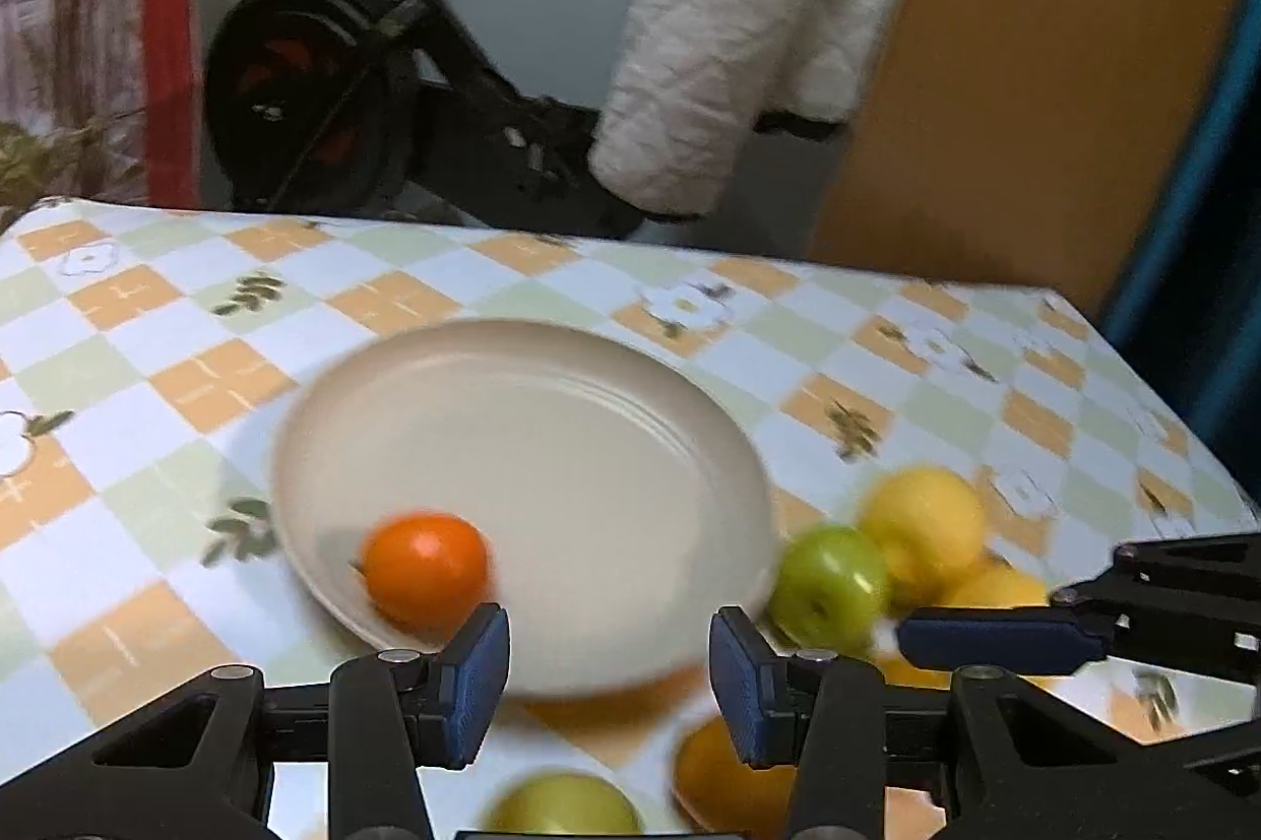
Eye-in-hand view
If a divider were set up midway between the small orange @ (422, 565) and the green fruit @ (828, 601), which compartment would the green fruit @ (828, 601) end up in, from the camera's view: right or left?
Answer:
right
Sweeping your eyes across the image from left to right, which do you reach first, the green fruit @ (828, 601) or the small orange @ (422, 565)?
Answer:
the small orange
